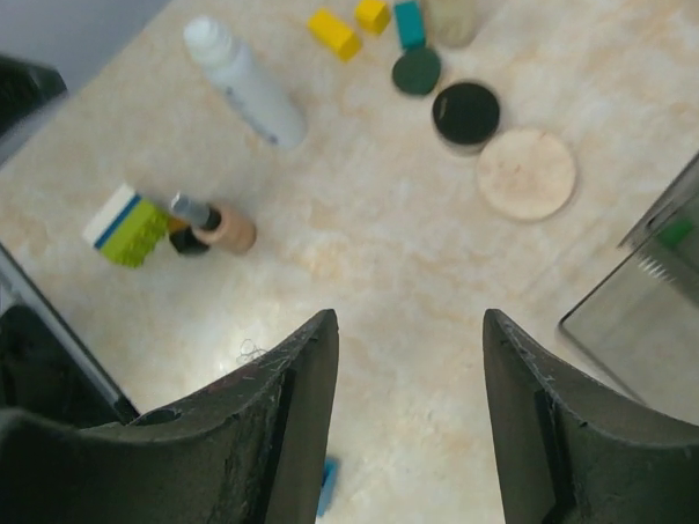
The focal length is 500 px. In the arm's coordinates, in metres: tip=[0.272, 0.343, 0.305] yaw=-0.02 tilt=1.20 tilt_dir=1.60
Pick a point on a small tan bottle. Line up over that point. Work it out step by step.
Small tan bottle: at (223, 229)
Spot straight below the gripper: (462, 382)
Gap right in the image ≈ -0.198 m
Gap up in the image ≈ 0.123 m
Image right, in the arm's axes = (cos(yaw), sin(yaw)) = (cos(-0.02), sin(-0.02)) = (1.000, -0.020)
Image up, in the arm's axes = (-sin(yaw), cos(yaw)) = (0.020, 1.000)
Move = gap right * image right + gap up * image up = -0.198 * (1.000, -0.020) + 0.123 * (0.020, 1.000) = (-0.196, 0.127) m
New position = tip + move = (0.272, 0.343) + (-0.196, 0.127) = (0.076, 0.470) m
Distance to move = sqrt((-0.196)^2 + 0.127^2) = 0.234 m
Lined up before the move (within 0.02 m)? 0.234 >= 0.02, so no
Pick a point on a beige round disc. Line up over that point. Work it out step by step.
Beige round disc: at (527, 168)
Spot straight below the gripper: (462, 382)
Gap right in the image ≈ 0.062 m
Gap up in the image ≈ 0.179 m
Image right, in the arm's axes = (cos(yaw), sin(yaw)) = (cos(-0.02), sin(-0.02)) = (1.000, -0.020)
Image up, in the arm's axes = (-sin(yaw), cos(yaw)) = (0.020, 1.000)
Move = gap right * image right + gap up * image up = 0.062 * (1.000, -0.020) + 0.179 * (0.020, 1.000) = (0.066, 0.178) m
New position = tip + move = (0.272, 0.343) + (0.066, 0.178) = (0.338, 0.521) m
Distance to move = sqrt(0.066^2 + 0.178^2) = 0.190 m
Lined up before the move (within 0.02 m)? 0.190 >= 0.02, so no
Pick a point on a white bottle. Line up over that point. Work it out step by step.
White bottle: at (244, 81)
Spot straight below the gripper: (462, 382)
Gap right in the image ≈ -0.157 m
Gap up in the image ≈ 0.218 m
Image right, in the arm's axes = (cos(yaw), sin(yaw)) = (cos(-0.02), sin(-0.02)) = (1.000, -0.020)
Image up, in the arm's axes = (-sin(yaw), cos(yaw)) = (0.020, 1.000)
Move = gap right * image right + gap up * image up = -0.157 * (1.000, -0.020) + 0.218 * (0.020, 1.000) = (-0.153, 0.221) m
New position = tip + move = (0.272, 0.343) + (-0.153, 0.221) = (0.119, 0.564) m
Distance to move = sqrt((-0.153)^2 + 0.221^2) = 0.269 m
Lined up before the move (within 0.02 m)? 0.269 >= 0.02, so no
